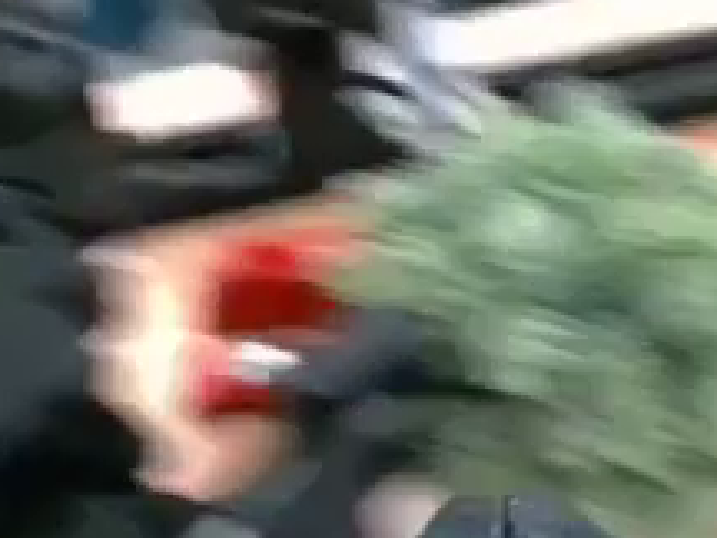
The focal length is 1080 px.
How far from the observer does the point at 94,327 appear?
0.652 ft

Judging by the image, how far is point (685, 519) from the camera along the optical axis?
25.7cm

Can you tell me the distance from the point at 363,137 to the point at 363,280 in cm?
26.0

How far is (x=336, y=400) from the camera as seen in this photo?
0.238 metres

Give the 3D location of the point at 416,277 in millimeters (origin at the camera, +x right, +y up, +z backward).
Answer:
(15, -3, -271)

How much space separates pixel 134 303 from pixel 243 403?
4.37 inches

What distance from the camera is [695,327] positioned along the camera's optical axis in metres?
0.249

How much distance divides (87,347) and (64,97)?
13.3cm

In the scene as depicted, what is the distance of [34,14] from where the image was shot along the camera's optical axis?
1.008ft

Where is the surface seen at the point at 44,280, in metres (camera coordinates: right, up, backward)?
(-0.057, -0.003, -0.201)

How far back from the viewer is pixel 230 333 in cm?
41.2

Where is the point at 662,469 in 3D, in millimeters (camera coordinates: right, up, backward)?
(71, -47, -248)

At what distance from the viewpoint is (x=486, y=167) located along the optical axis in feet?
0.958

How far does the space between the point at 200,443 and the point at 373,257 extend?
0.538 feet

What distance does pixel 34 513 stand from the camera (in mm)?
211

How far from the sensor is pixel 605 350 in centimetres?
25.3
